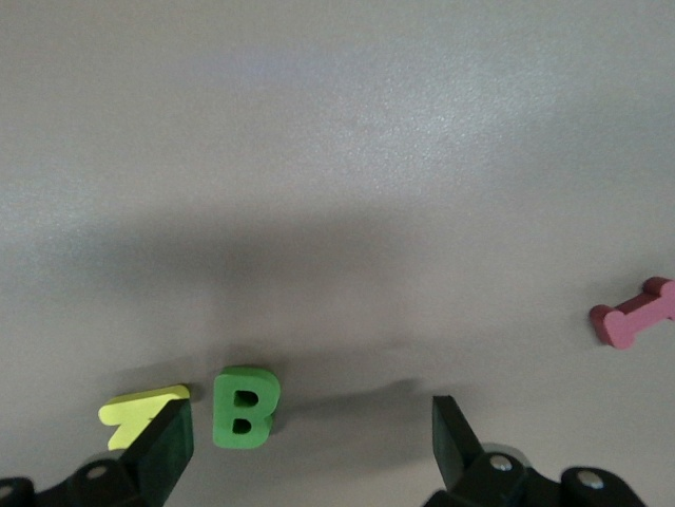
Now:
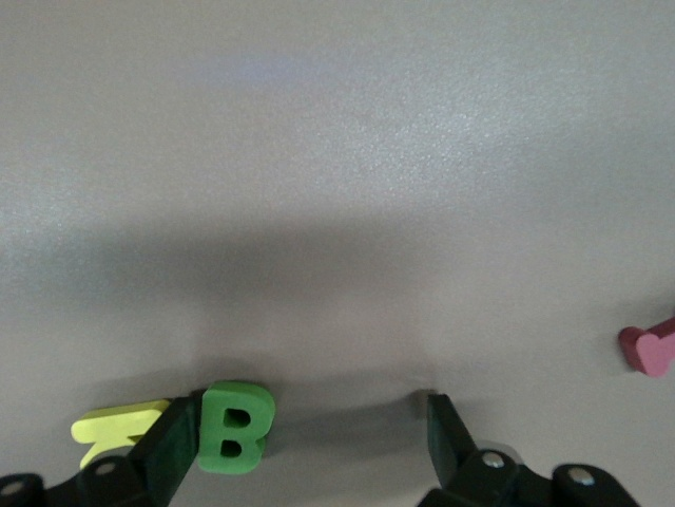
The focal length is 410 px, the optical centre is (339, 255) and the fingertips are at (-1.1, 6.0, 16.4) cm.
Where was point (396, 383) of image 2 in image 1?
[388, 363]
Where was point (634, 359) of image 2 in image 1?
[603, 334]
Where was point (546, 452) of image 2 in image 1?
[527, 422]
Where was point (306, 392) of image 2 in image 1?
[307, 372]
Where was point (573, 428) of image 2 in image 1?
[550, 399]
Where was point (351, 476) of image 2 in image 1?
[352, 449]
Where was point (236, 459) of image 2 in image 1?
[247, 436]
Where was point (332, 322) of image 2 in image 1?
[328, 310]
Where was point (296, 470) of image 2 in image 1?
[301, 444]
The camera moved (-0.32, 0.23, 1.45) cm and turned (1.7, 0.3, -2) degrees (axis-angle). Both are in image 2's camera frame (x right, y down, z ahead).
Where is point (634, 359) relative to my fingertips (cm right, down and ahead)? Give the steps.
Match in image 1: (603, 334)
Lens distortion: small
Corrected for the turn = (603, 334) rotated by (-1.7, -0.3, 2) degrees = (599, 356)
Parallax in x = 599 - 634 = -35 px
Pixels from centre = 599 - 339 = 260 px
Depth = (focal length * move right - pixels from centre * move ahead) / parallax = (410 * (-0.32) - 260 * 1.45) / (-35) = (-131.2 - 377) / (-35) = -508.2 / (-35) = 14.5 cm
Right of the camera ~ 10.6 cm
Down from the camera ~ 3.7 cm
Offset = (right, down, depth) - fingertips = (10.6, 3.7, 14.5) - (-1.1, 6.0, 16.4) = (11.7, -2.3, -1.9) cm
If I closed now, would that point be between the fingertips? no
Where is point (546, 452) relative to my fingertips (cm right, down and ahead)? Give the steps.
Match in image 1: (527, 422)
Lens distortion: small
Corrected for the turn = (527, 422) rotated by (-1.7, -0.3, 2) degrees = (521, 442)
Parallax in x = 521 - 546 = -25 px
Pixels from centre = 521 - 339 = 182 px
Depth = (focal length * move right - pixels from centre * move ahead) / parallax = (410 * (-0.32) - 182 * 1.45) / (-25) = (-131.2 - 263.9) / (-25) = -395.1 / (-25) = 15.8 cm
Right of the camera ~ 8.1 cm
Down from the camera ~ 7.7 cm
Offset = (right, down, depth) - fingertips = (8.1, 7.7, 15.8) - (-1.1, 6.0, 16.4) = (9.2, 1.7, -0.6) cm
If I closed now, would that point be between the fingertips? no
